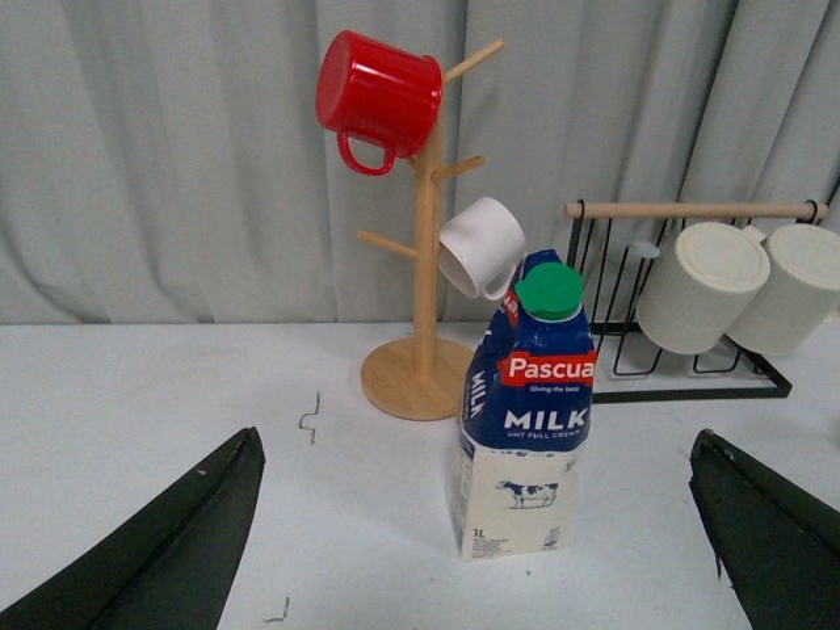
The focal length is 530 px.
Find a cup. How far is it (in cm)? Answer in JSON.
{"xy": [377, 92], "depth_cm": 34.3}
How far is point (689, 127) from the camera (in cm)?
50.8
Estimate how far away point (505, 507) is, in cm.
33.1
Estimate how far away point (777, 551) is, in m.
0.08
